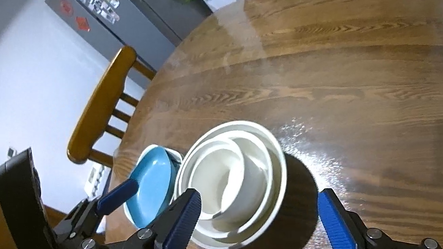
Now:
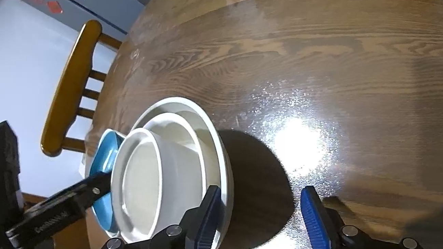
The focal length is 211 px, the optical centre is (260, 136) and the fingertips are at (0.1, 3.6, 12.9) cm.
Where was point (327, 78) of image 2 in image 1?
[342, 116]
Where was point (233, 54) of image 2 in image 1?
[273, 97]
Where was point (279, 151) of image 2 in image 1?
[309, 164]
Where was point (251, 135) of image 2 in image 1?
[290, 154]
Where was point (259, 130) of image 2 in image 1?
[294, 150]
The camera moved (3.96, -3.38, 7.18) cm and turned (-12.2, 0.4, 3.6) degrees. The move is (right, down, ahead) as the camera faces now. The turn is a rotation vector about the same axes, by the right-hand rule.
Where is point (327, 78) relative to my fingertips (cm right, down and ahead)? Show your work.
Same point in image 1: (342, 116)
Lens distortion: too large to triangulate
Depth by eye ≈ 15.3 cm
Right of the camera ≈ 5.2 cm
Down from the camera ≈ -4.5 cm
Offset = (right, down, depth) - fingertips = (5.2, -4.5, 15.3) - (0.1, 3.6, 12.9) = (5.1, -8.1, 2.4) cm
Between the fingers? no
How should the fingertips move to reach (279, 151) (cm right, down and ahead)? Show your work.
Same point in image 1: (309, 164)
Lens distortion: small
With the camera's turn undone = (309, 164) rotated by (12.2, -0.4, -3.6) degrees = (307, 116)
Disparity in y = 116 - 151 = -35 px
Pixels from centre = 116 - 136 = -20 px
Depth = (focal length · move down - pixels from centre · move ahead) / disparity = (211 · (-3.38) - (-20) · 7.18) / (-35) = (-713.18 - (-143.6)) / (-35) = -569.58 / (-35) = 16.3 cm
Right of the camera = (x - centre x) · depth / focal length = (279 - 260) · 16.3 / 211 = 1.5 cm
Down from the camera = (y - centre y) · depth / focal length = (151 - 136) · 16.3 / 211 = 1.2 cm
Offset = (right, down, depth) - fingertips = (1.5, 1.2, 16.3) - (0.1, 3.6, 12.9) = (1.4, -2.4, 3.4) cm
Between the fingers? no
